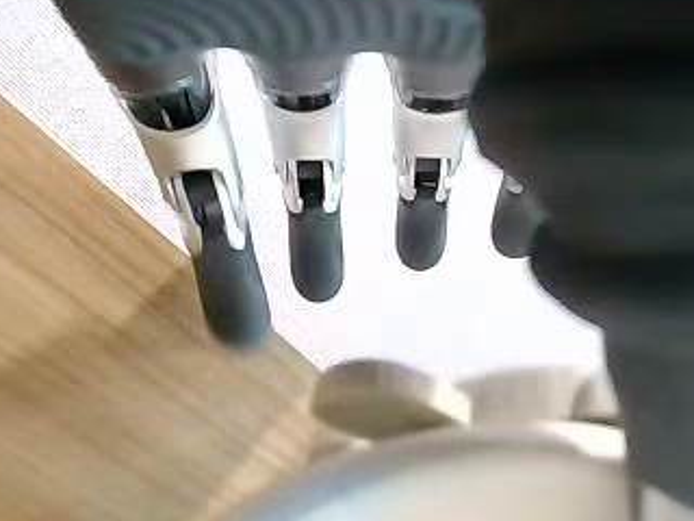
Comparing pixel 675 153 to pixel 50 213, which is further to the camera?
pixel 50 213

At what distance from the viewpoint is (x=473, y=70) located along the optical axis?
98 mm

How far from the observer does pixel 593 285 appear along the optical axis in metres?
0.061

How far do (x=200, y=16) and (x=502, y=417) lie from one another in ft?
0.188

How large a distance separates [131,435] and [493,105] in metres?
0.059

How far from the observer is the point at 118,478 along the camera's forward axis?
81 mm

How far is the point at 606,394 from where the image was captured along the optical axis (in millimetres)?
76

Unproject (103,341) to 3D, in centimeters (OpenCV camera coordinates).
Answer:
(-3.0, 1.0, 8.2)

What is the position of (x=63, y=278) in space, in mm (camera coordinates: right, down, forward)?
(-34, 2, 80)

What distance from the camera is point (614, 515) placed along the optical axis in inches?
2.86

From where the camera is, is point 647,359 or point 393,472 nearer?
point 647,359

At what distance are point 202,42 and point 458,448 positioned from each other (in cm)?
5.6

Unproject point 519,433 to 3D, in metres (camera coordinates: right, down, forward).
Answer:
(0.021, 0.021, 0.077)

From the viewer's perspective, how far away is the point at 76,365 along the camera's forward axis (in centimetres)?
8.0

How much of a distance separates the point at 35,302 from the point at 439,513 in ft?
0.184

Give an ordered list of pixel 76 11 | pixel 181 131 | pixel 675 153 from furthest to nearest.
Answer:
pixel 181 131
pixel 76 11
pixel 675 153

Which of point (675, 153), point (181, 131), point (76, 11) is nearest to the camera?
point (675, 153)

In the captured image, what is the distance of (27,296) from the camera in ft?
0.256

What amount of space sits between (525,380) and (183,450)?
0.063 m

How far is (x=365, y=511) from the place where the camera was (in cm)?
8.1

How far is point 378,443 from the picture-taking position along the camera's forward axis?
0.087m

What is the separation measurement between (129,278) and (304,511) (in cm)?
3.7
